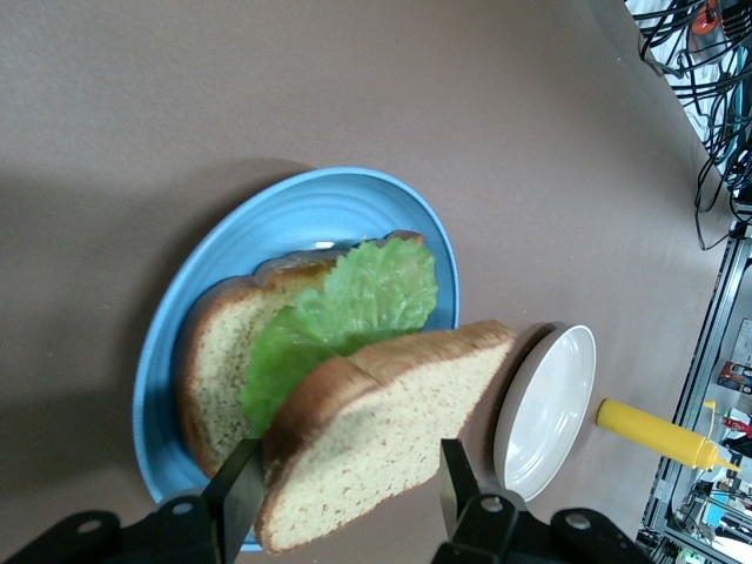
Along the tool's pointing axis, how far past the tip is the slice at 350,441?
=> 1.8 centimetres
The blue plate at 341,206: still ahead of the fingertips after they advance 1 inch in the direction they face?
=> Yes
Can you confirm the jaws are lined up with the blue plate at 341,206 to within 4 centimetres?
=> No
